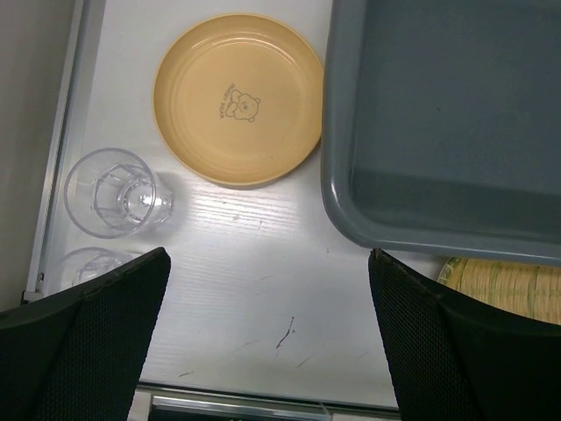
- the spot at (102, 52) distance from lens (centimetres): 40.1
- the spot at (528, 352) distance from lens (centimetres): 5.2
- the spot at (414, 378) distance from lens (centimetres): 9.6
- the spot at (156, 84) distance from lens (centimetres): 38.1
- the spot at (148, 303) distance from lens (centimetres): 12.5
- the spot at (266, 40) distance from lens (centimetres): 39.9
